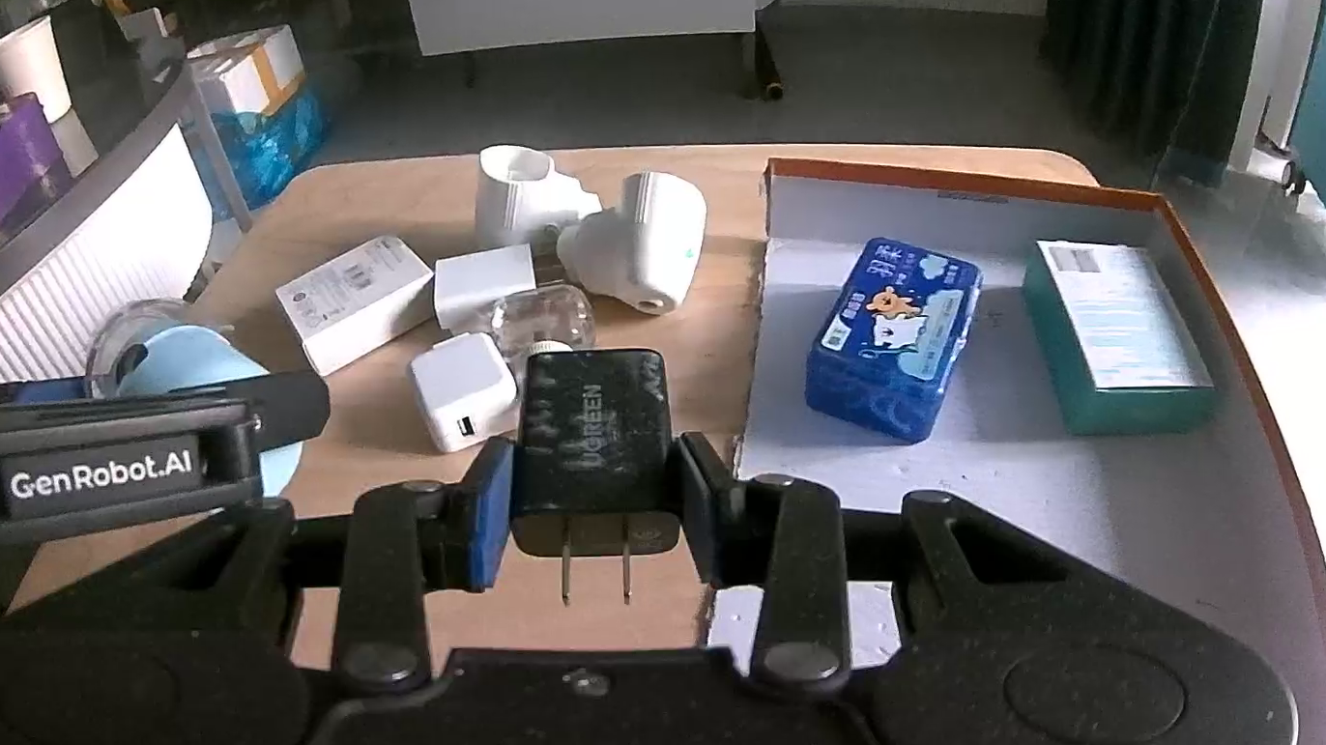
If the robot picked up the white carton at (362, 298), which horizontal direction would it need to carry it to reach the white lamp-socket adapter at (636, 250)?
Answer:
Right.
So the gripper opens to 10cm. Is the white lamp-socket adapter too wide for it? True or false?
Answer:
False.
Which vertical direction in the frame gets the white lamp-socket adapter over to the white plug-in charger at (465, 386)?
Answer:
Down.
